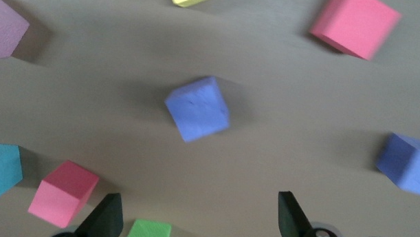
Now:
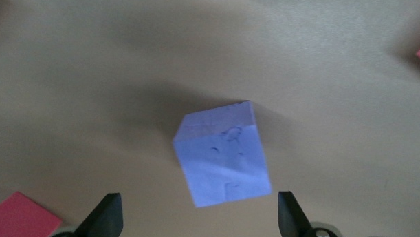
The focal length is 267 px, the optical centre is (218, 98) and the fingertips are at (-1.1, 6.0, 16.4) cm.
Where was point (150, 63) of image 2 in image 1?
[147, 59]
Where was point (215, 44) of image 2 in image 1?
[186, 43]
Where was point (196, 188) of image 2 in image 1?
[183, 129]
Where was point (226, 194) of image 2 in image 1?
[202, 131]
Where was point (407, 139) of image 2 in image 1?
[316, 87]
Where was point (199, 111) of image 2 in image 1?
[181, 86]
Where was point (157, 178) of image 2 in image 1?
[160, 137]
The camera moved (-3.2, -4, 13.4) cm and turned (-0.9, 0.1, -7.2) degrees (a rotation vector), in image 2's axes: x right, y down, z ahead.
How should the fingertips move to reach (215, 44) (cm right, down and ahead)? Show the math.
In image 1: (186, 43)
Lens distortion: small
Without the rotation = (186, 43) rotated by (0.9, -0.1, 7.2) degrees = (193, 35)
Disparity in x = 193 - 215 = -22 px
Pixels from centre = 193 - 218 = -25 px
Depth = (focal length * move right - pixels from centre * move ahead) / disparity = (267 * (-3.2) - (-25) * 13.4) / (-22) = (-854.4 - (-335)) / (-22) = -519.4 / (-22) = 23.6 cm
Right of the camera = (x - centre x) * depth / focal length = (215 - 218) * 23.6 / 267 = -0.3 cm
Down from the camera = (y - centre y) * depth / focal length = (44 - 98) * 23.6 / 267 = -4.8 cm
From the fingertips = (right, down, depth) - fingertips = (-0.3, -4.8, 23.6) - (-1.1, 6.0, 16.4) = (0.8, -10.8, 7.2) cm
Between the fingers? no
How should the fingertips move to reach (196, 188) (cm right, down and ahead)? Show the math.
In image 1: (183, 129)
Lens distortion: small
Without the rotation = (183, 129) rotated by (0.9, -0.1, 7.2) degrees = (179, 120)
Disparity in y = 120 - 188 = -68 px
Pixels from centre = 120 - 98 = 22 px
Depth = (focal length * move down - pixels from centre * move ahead) / disparity = (267 * (-4) - 22 * 13.4) / (-68) = (-1068 - 294.8) / (-68) = -1362.8 / (-68) = 20.0 cm
Right of the camera = (x - centre x) * depth / focal length = (196 - 218) * 20.0 / 267 = -1.6 cm
Down from the camera = (y - centre y) * depth / focal length = (188 - 98) * 20.0 / 267 = 6.7 cm
From the fingertips = (right, down, depth) - fingertips = (-1.6, 6.7, 20.0) - (-1.1, 6.0, 16.4) = (-0.5, 0.7, 3.6) cm
Between the fingers? no
